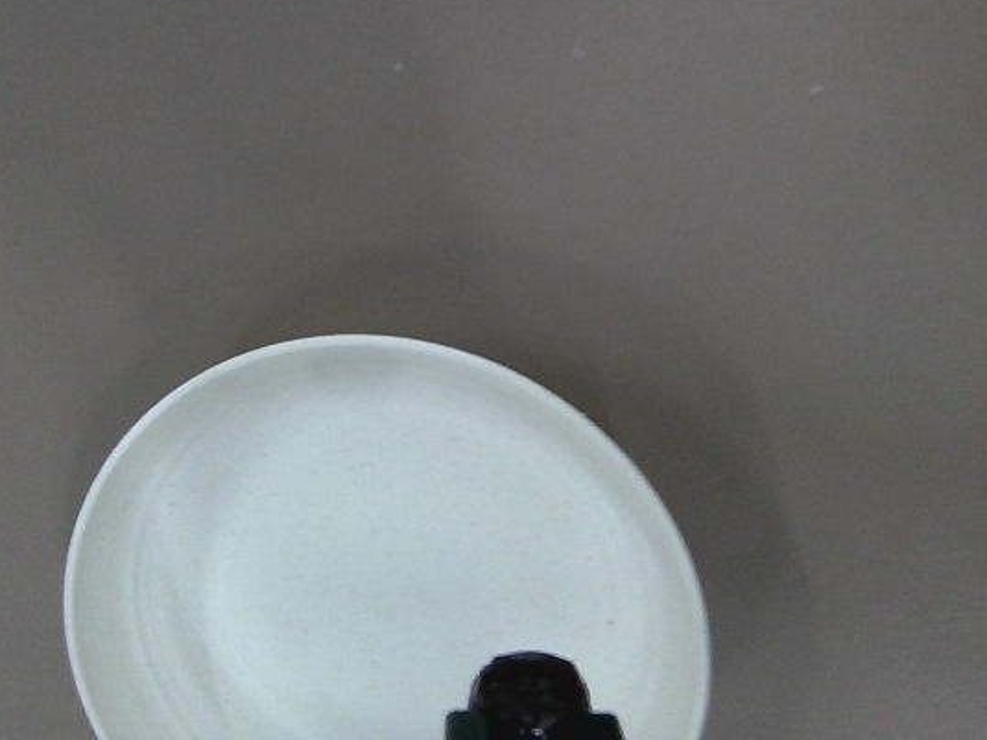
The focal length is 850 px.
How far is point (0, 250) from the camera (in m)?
0.270
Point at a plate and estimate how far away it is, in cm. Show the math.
Pixel: (329, 556)
Endpoints: (72, 537), (681, 537)
Apparent size = 681 - 72 = 609 px
Real size ~ 18.6 cm
Depth = focal length * real size / apparent size = 850 * 18.6 / 609 = 26.0 cm
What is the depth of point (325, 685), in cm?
29.2
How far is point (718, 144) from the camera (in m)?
0.244
